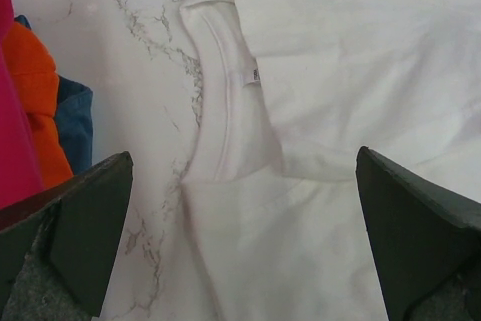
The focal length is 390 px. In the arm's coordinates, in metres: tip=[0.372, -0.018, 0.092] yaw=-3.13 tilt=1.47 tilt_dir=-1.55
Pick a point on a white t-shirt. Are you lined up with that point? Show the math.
White t-shirt: at (372, 38)
Spot straight below the gripper: (250, 225)
Error right in the image: about 0.087 m
Error up in the image: about 0.129 m
Image right, in the arm's axes = (cos(yaw), sin(yaw)) = (cos(-3.13), sin(-3.13)) = (-1.000, -0.012)
Image up, in the arm's axes = (-sin(yaw), cos(yaw)) = (0.012, -1.000)
Move = error right * image right + error up * image up = 0.087 * (-1.000, -0.012) + 0.129 * (0.012, -1.000) = (-0.085, -0.130) m
New position = tip + move = (0.372, -0.018) + (-0.085, -0.130) = (0.287, -0.148) m
Length of the move = sqrt((-0.085)^2 + (-0.130)^2) = 0.155 m
Lined up (within 0.02 m)? 0.155 >= 0.02, so no
